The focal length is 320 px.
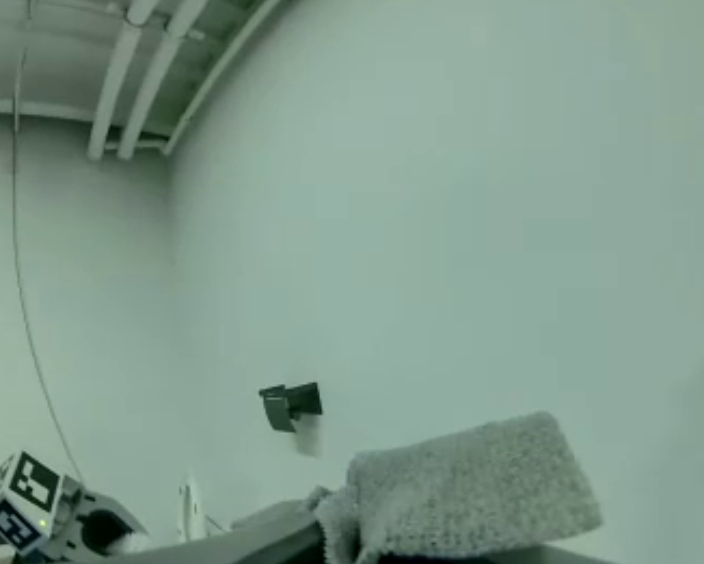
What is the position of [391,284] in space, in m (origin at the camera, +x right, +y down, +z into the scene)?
(0.093, 0.004, 0.758)

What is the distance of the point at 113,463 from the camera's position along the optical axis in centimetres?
128.5

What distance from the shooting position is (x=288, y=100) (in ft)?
3.596

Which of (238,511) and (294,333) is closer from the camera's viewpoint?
(294,333)

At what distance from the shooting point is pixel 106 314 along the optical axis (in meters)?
1.530

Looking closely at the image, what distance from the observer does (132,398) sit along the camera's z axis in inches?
57.88

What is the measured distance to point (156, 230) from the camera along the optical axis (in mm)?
1852

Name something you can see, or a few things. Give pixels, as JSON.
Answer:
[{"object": "grey cloth", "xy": [469, 482]}]

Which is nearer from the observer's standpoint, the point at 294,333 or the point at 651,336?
the point at 651,336

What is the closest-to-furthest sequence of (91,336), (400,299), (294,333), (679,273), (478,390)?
(679,273), (478,390), (400,299), (294,333), (91,336)

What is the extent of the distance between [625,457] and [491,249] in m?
0.451

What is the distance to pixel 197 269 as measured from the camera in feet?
5.087

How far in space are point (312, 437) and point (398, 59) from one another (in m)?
1.100

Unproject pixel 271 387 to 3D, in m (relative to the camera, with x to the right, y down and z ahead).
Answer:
(-0.264, 0.331, 0.990)

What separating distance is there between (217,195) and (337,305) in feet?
2.986

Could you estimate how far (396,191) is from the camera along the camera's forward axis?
0.765 meters

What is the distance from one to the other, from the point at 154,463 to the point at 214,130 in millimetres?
1693

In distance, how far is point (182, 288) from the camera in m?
1.694
